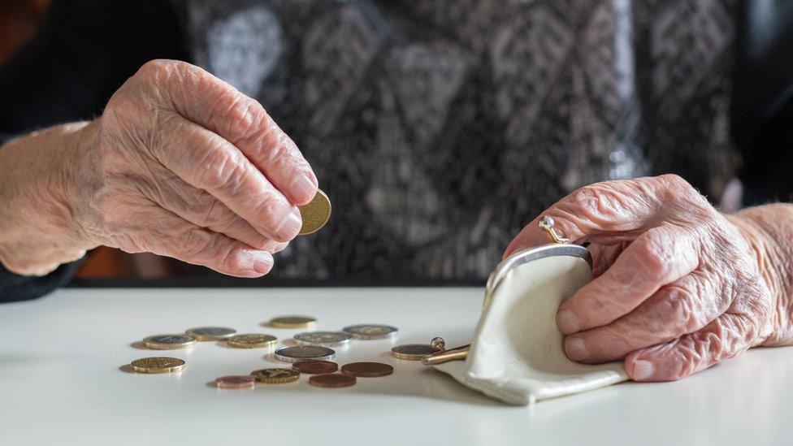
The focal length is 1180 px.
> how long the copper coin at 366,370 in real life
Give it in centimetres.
2.1 centimetres
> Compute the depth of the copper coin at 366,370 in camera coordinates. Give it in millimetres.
483 millimetres
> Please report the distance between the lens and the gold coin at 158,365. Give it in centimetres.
48.9 centimetres
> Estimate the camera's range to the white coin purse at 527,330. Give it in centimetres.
46.8 centimetres
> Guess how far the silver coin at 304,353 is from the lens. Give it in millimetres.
509 millimetres
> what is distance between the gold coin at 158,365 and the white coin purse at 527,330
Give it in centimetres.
15.3 centimetres
